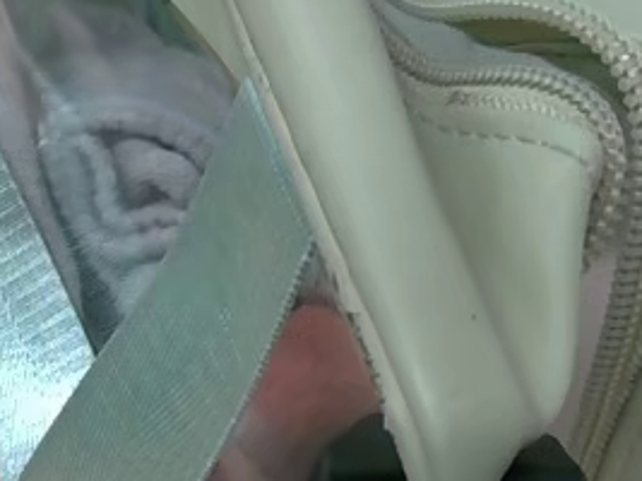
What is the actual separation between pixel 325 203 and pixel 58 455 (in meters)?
0.053

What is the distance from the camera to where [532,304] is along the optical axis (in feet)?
0.282

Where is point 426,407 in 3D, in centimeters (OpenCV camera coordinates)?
(0.8, 1.3, 7.2)

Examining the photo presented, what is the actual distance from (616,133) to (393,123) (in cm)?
2.1

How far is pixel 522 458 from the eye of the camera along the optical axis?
0.077 metres

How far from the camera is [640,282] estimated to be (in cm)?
9.2

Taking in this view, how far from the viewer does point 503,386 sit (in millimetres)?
76

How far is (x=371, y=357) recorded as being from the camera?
0.077 meters

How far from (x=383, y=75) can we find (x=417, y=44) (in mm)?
14

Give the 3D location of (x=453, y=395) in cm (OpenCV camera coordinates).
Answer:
(1.0, 1.2, 7.3)

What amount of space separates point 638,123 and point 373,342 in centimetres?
3.3

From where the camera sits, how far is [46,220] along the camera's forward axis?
0.495 ft

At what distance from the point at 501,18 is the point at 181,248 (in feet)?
0.132

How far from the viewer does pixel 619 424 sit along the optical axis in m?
0.099

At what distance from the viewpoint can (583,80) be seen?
3.56 inches

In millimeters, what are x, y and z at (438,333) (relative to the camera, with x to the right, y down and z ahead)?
(9, 7, 75)

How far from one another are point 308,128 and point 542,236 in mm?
23

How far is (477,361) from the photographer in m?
0.076
